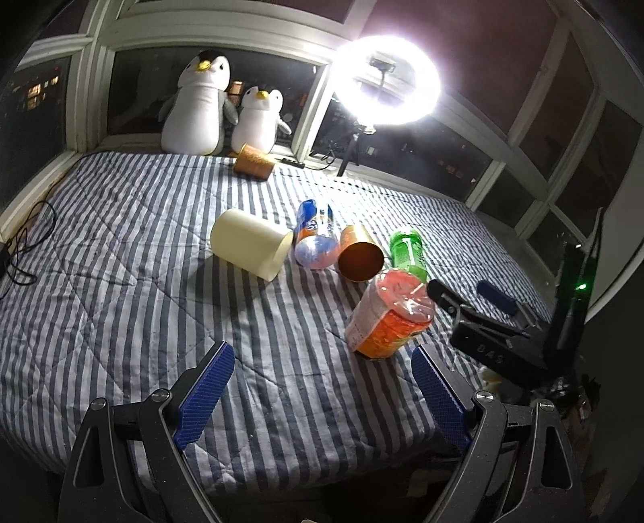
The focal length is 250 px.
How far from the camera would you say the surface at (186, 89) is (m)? 0.397 metres.
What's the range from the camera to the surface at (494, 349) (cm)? 13.6 centimetres from the camera.
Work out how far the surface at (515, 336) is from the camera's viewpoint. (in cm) The depth is 14.7 centimetres.
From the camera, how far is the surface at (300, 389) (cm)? It's 24.5 centimetres away.
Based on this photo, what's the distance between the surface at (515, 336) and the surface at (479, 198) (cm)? Straight line: 117.5 centimetres.
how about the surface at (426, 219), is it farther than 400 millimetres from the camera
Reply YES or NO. YES
